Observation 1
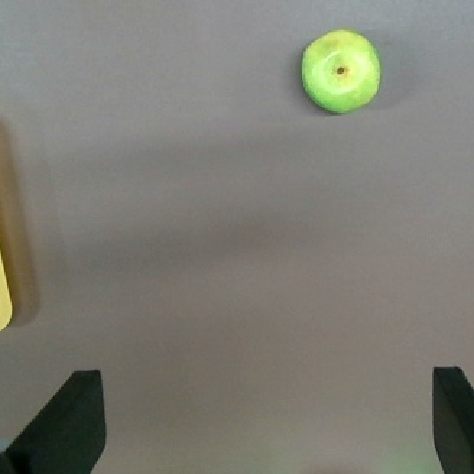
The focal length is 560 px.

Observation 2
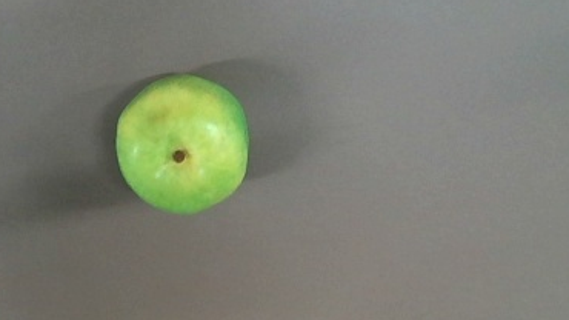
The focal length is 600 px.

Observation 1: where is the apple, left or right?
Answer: right
